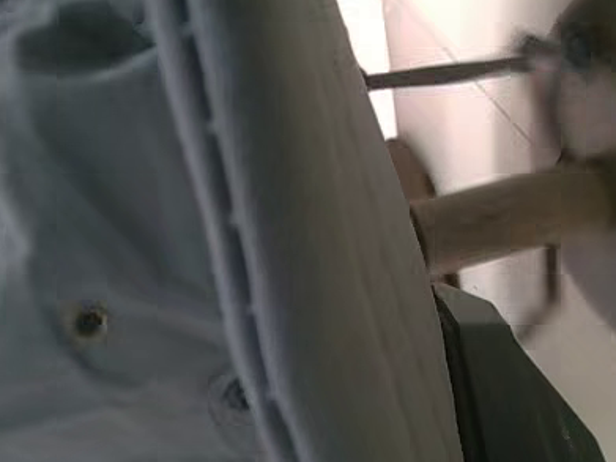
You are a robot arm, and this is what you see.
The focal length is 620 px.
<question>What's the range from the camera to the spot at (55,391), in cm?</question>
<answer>About 10.9 cm from the camera.</answer>
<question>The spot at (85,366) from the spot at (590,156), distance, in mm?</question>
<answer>About 187 mm.</answer>
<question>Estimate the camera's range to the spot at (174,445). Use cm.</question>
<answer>Looks like 12.1 cm.</answer>
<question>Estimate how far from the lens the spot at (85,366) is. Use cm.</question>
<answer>Roughly 10.6 cm.</answer>
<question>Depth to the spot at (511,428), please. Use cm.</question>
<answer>Approximately 6.2 cm.</answer>
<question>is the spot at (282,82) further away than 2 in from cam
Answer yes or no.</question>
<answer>Yes</answer>
